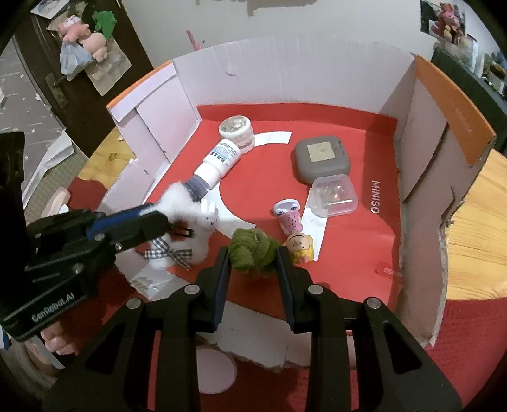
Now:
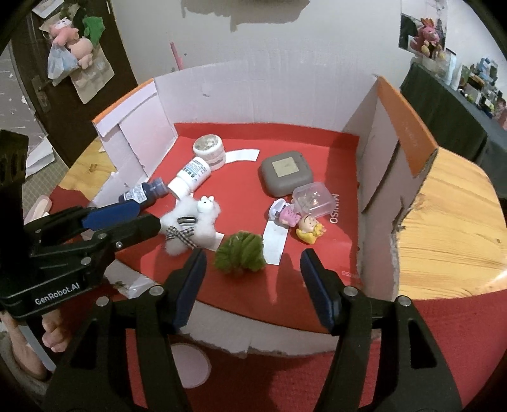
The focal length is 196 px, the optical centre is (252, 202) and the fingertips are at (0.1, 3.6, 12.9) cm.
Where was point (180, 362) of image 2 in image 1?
[205, 367]
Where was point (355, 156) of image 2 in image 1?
[393, 140]
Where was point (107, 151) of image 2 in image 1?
[125, 138]
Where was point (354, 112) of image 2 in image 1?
[391, 92]
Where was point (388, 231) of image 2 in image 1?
[436, 226]
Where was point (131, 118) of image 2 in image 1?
[149, 102]
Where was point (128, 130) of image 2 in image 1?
[146, 113]
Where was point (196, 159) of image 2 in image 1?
[225, 141]
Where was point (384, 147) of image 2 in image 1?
[428, 132]
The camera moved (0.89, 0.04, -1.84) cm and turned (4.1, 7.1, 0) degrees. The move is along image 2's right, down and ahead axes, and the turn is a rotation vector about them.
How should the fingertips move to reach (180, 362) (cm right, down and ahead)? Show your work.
Match in image 1: (205, 367)
Lens distortion: large, but it has little effect on this depth
Corrected for the turn = (205, 367) rotated by (-4.1, -7.1, 0) degrees = (174, 400)
Parallax in y = 400 - 362 = 38 px
Pixels from centre = 400 - 202 = 198 px
Depth = (focal length * move down - pixels from centre * move ahead) / parallax = (196 * 0.04 - 198 * (-1.84)) / 38 = (7.84 - (-364.32)) / 38 = 372.16 / 38 = 9.8 cm
Right of the camera: about -5.1 cm
Down from the camera: about 11.5 cm
Offset = (right, down, depth) - fingertips = (-5.1, 11.5, 9.8) - (0.1, 3.6, 12.9) = (-5.2, 7.9, -3.1) cm
Is that point where the fingertips would close? no
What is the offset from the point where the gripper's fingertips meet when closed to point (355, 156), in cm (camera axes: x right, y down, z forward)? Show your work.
Match in image 1: (393, 140)
Lens distortion: too large to triangulate
Depth by eye: about 20.9 cm
Right of the camera: about 12.4 cm
Down from the camera: about -5.5 cm
Offset = (right, down, depth) - fingertips = (12.4, -5.5, 20.9) - (0.1, 3.6, 12.9) = (12.3, -9.1, 8.0) cm
Is that point where the fingertips would close? no
